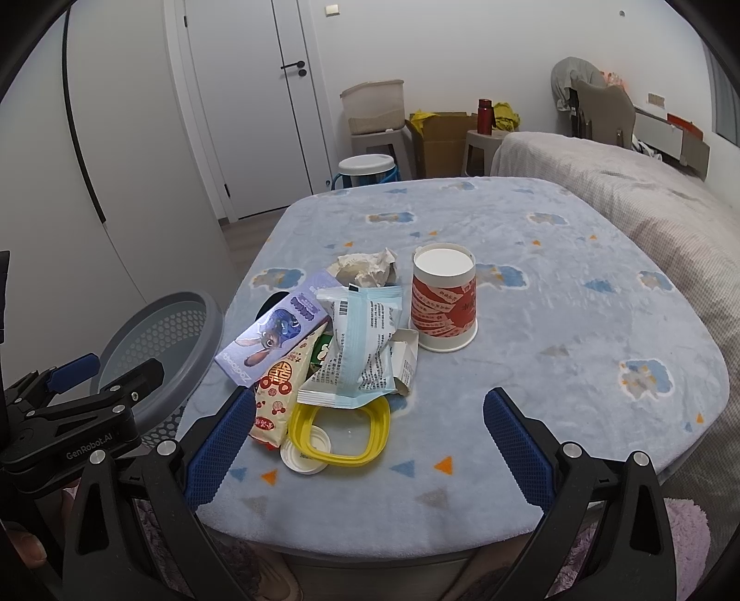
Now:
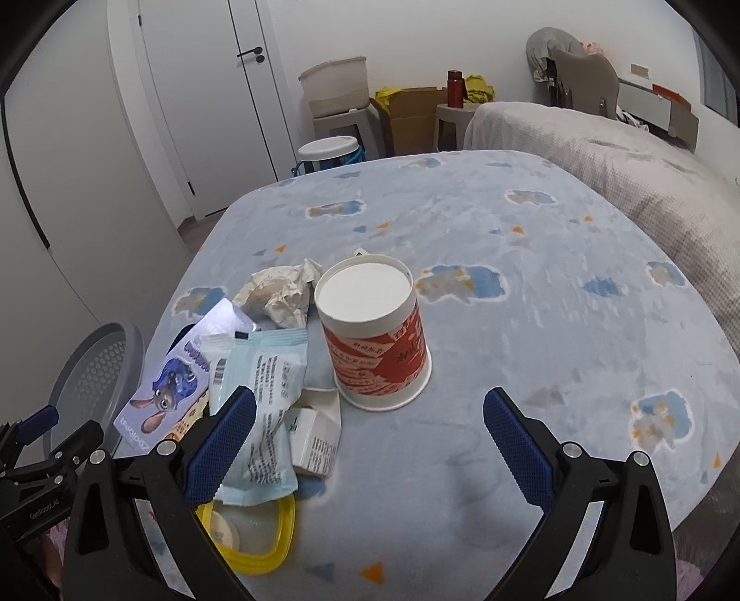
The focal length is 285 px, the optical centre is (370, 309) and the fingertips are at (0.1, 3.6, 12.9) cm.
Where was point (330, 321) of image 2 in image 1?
[425, 276]
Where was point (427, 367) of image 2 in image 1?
[475, 325]
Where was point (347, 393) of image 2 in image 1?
[421, 336]
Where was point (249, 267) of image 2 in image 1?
[323, 256]
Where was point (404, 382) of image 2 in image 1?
[463, 328]
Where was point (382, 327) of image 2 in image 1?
[457, 282]
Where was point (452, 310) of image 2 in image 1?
[489, 293]
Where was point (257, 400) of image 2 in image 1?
[373, 326]
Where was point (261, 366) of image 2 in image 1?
[373, 306]
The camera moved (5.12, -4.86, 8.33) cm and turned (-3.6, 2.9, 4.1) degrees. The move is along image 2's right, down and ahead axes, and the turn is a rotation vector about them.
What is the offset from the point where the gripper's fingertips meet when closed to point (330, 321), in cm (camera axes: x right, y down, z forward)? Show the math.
Match in image 1: (425, 276)
Lens distortion: small
Without the rotation = (425, 276) rotated by (3.6, -2.9, -4.1) degrees = (407, 255)
Disparity in x = 407 - 330 = 77 px
Pixels from centre = 407 - 370 = 37 px
Depth = (focal length × move right - pixels from centre × move ahead) / disparity = (285 × 5.12 - 37 × 8.33) / 77 = (1459.2 - 308.21) / 77 = 1150.99 / 77 = 14.9 cm
Right of the camera = (x - centre x) × depth / focal length = (330 - 370) × 14.9 / 285 = -2.1 cm
Down from the camera = (y - centre y) × depth / focal length = (321 - 309) × 14.9 / 285 = 0.6 cm
Offset = (right, down, depth) - fingertips = (-2.1, 0.6, 14.9) - (0.1, 3.6, 12.9) = (-2.2, -3.0, 2.0) cm
Between the fingers? no
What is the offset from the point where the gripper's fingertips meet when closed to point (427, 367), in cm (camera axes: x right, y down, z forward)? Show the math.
Match in image 1: (475, 325)
Lens distortion: small
Without the rotation = (475, 325) rotated by (3.6, -2.9, -4.1) degrees = (459, 300)
Disparity in y = 300 - 367 = -67 px
Pixels from centre = 300 - 309 = -9 px
Depth = (focal length × move down - pixels from centre × move ahead) / disparity = (285 × (-4.86) - (-9) × 8.33) / (-67) = (-1385.1 - (-74.97)) / (-67) = -1310.13 / (-67) = 19.6 cm
Right of the camera = (x - centre x) × depth / focal length = (427 - 370) × 19.6 / 285 = 3.9 cm
Down from the camera = (y - centre y) × depth / focal length = (367 - 309) × 19.6 / 285 = 4.0 cm
Offset = (right, down, depth) - fingertips = (3.9, 4.0, 19.6) - (0.1, 3.6, 12.9) = (3.8, 0.4, 6.7) cm
Between the fingers? no
